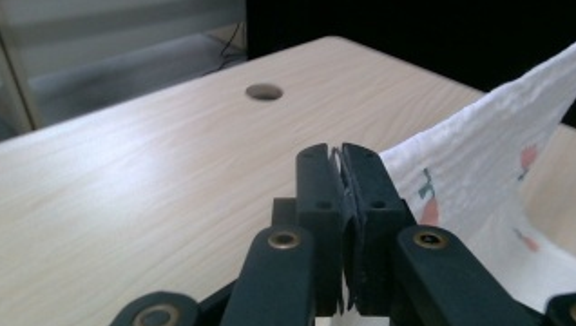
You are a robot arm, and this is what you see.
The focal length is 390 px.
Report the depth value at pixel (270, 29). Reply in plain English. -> Relative to the camera, pixel (270, 29) sits at a depth of 1378 millimetres.
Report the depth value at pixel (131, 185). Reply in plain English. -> Relative to the camera, pixel (131, 185) sits at a depth of 360 millimetres.
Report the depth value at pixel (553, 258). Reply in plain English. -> Relative to the camera, pixel (553, 258) sits at a depth of 323 millimetres.
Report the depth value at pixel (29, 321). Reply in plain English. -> Relative to the camera, pixel (29, 321) sits at a depth of 256 millimetres.
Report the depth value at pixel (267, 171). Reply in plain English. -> Relative to the camera, pixel (267, 171) sits at a depth of 390 millimetres.
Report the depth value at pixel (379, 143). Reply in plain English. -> Relative to the camera, pixel (379, 143) sits at a depth of 442 millimetres.
